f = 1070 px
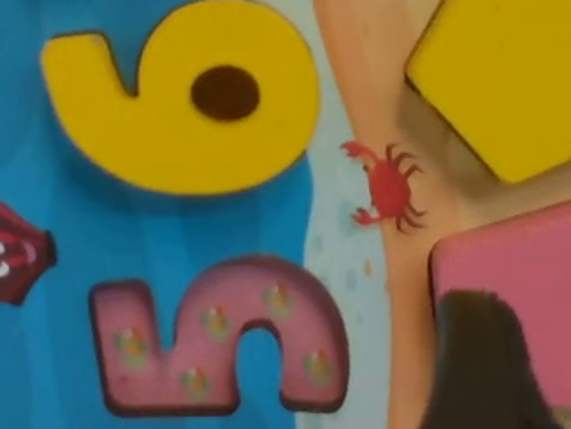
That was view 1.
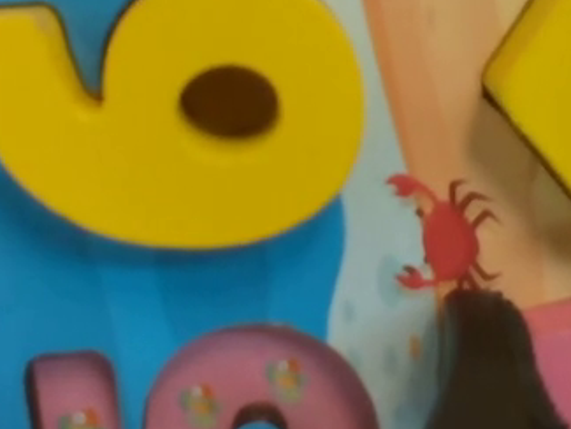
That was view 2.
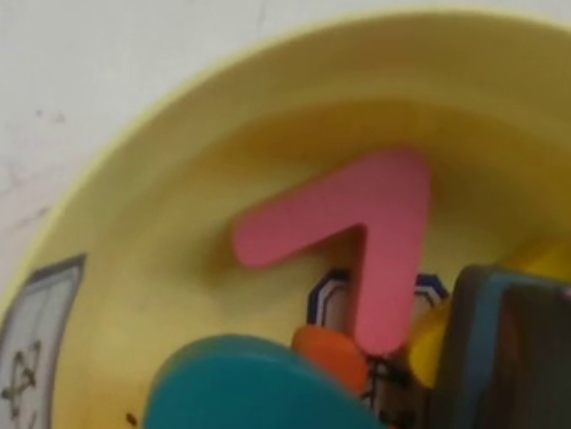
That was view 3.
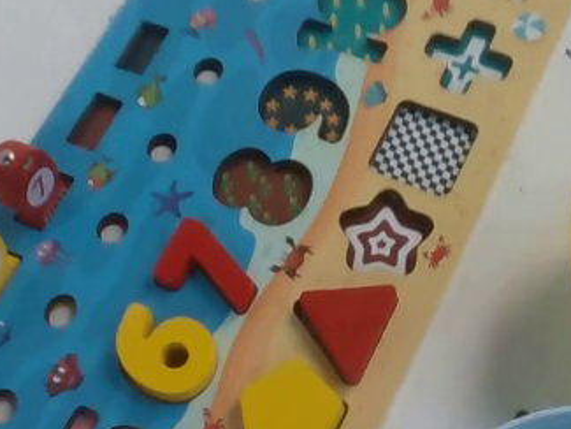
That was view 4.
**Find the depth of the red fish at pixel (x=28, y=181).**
402mm

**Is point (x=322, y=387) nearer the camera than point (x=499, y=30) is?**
yes

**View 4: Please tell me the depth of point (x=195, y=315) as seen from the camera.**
390mm

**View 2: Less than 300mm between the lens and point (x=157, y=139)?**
yes

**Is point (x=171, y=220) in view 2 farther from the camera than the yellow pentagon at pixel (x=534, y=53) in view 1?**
no

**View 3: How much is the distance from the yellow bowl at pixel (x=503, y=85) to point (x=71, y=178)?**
73mm

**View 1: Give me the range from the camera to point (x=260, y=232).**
166mm

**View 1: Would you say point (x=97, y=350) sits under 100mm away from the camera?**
no

